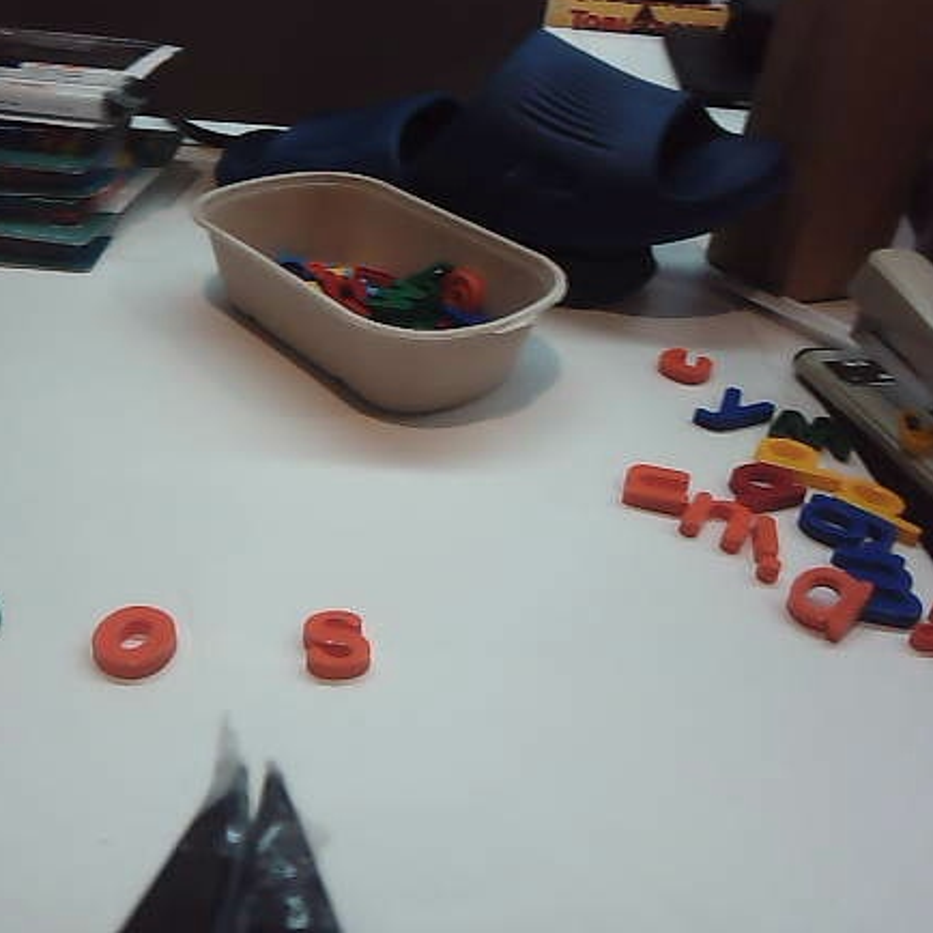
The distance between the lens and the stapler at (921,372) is 40cm.
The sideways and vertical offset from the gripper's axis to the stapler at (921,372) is 24cm to the right and 11cm down.
